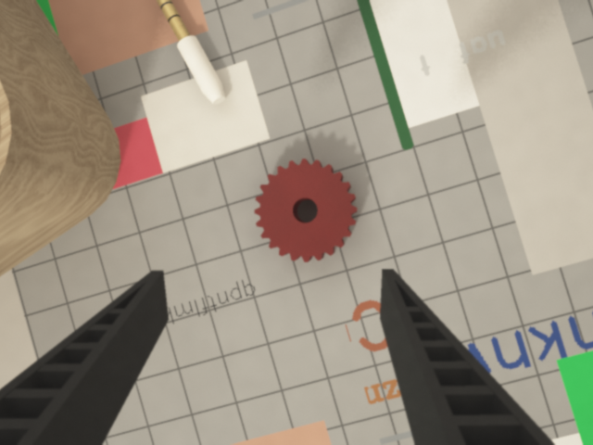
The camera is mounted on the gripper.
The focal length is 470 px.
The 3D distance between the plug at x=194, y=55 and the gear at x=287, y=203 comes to three inches.
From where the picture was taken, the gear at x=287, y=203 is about eight inches away.
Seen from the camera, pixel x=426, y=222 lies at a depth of nine inches.
